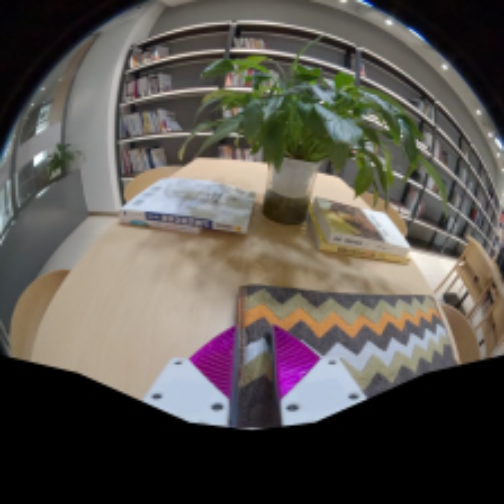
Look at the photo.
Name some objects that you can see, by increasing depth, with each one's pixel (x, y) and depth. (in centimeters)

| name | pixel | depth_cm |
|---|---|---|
| yellow book | [361, 253] | 32.7 |
| thick white book | [361, 228] | 33.8 |
| thick white book | [169, 201] | 35.4 |
| wooden chair | [142, 181] | 60.0 |
| wooden chair | [392, 214] | 65.1 |

